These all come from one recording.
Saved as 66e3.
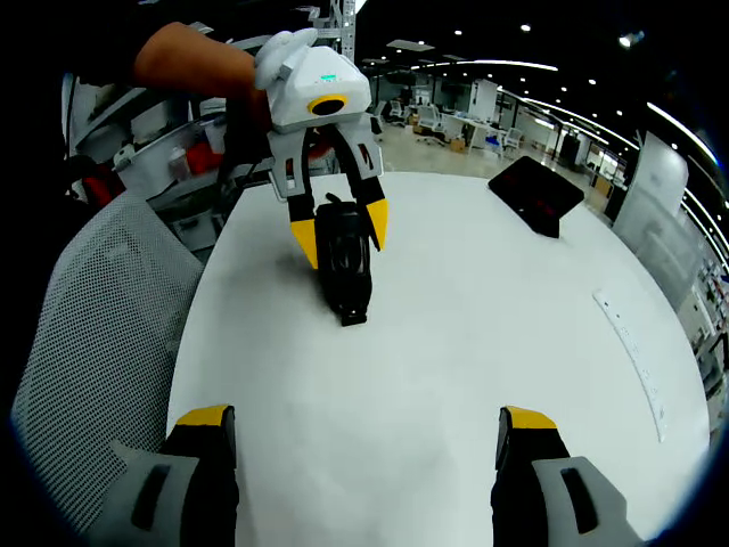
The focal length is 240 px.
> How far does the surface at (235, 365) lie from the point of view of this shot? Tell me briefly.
The depth of the surface at (235, 365) is 188 mm.
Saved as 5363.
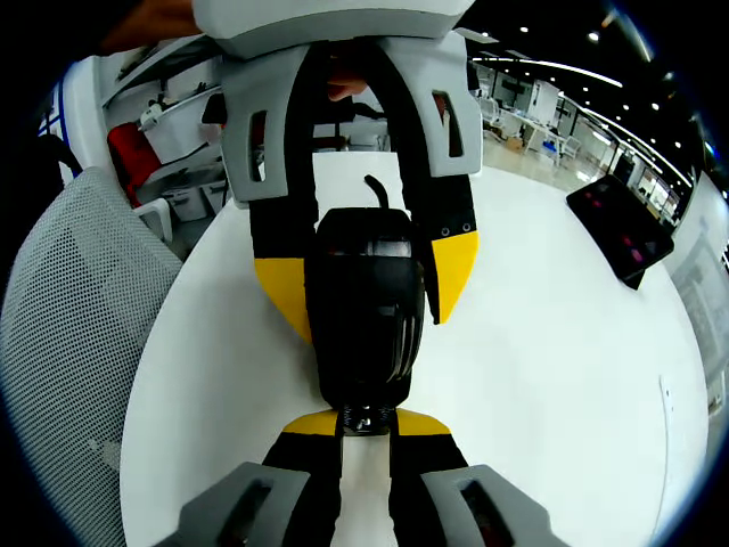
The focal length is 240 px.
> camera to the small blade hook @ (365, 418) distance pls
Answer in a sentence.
In camera coordinates, the small blade hook @ (365, 418) has a depth of 108 mm.
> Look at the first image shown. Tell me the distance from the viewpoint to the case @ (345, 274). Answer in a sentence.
The case @ (345, 274) has a depth from the camera of 203 mm.
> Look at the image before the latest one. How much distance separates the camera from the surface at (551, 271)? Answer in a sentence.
The distance between the lens and the surface at (551, 271) is 283 mm.
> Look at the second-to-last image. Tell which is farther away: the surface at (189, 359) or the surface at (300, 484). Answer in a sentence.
Between the surface at (189, 359) and the surface at (300, 484), the one lying at greater depth is the surface at (189, 359).
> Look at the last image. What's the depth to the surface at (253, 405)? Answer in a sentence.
As far as I can tell, the surface at (253, 405) is 127 mm from the camera.
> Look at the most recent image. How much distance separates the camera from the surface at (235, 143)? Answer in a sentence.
The z-distance from the camera to the surface at (235, 143) is 70 mm.
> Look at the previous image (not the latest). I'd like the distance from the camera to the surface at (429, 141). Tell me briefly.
The surface at (429, 141) sits 3615 mm from the camera.
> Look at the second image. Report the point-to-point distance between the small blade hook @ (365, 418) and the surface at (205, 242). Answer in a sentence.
The small blade hook @ (365, 418) and the surface at (205, 242) are 249 mm apart.
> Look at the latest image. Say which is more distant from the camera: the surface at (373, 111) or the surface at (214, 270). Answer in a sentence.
Ranking the surface at (373, 111) and the surface at (214, 270) by depth, the farther comes out as the surface at (373, 111).
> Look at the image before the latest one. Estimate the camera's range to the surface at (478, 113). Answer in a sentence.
The surface at (478, 113) has a depth from the camera of 3637 mm.
